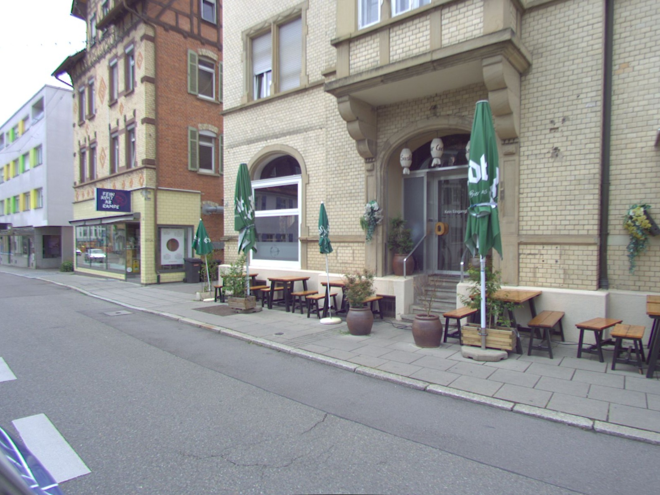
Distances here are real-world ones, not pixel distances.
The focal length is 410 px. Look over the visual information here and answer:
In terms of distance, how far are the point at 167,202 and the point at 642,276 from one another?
16382 millimetres

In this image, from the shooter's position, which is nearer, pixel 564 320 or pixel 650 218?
pixel 650 218

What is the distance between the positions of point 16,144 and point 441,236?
4014cm

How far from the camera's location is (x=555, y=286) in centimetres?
656

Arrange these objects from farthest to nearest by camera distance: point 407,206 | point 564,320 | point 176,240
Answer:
point 176,240 → point 407,206 → point 564,320

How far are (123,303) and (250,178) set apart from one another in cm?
631

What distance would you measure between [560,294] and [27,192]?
38486 millimetres

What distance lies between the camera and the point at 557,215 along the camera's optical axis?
6.54 metres

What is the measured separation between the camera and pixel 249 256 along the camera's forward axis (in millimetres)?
12028

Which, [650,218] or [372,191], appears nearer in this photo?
[650,218]

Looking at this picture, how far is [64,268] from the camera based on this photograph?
1127 inches

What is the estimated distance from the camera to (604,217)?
626 centimetres

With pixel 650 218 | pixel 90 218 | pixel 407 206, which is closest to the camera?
pixel 650 218

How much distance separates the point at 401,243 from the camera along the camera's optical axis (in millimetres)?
8680

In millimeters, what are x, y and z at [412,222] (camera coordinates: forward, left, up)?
(9133, -1843, 531)

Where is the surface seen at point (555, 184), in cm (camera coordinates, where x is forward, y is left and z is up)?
(656, -364, 99)

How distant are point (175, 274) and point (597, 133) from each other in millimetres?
16008

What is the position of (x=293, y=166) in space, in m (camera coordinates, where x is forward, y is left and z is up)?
(14.18, 1.27, 2.69)

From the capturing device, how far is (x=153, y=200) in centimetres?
1713

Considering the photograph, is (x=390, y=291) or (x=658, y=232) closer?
(x=658, y=232)

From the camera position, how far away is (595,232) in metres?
6.22

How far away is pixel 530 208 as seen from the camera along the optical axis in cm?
677

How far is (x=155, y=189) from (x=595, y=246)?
15838 millimetres
